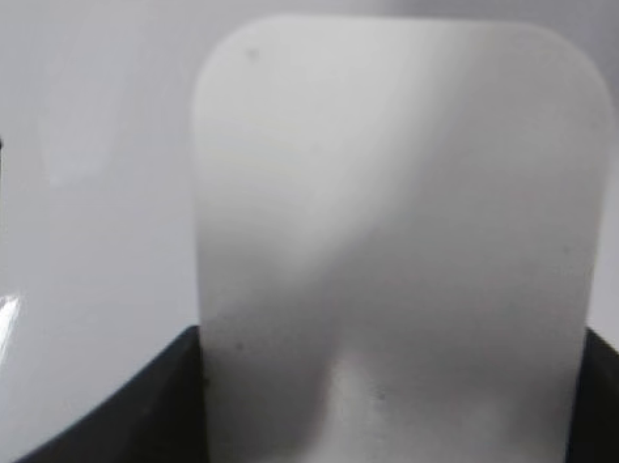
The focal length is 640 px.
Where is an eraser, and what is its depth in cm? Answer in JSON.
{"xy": [398, 241], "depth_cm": 9.9}
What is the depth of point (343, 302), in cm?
10.2
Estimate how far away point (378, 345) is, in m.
0.104
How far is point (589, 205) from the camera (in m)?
0.095
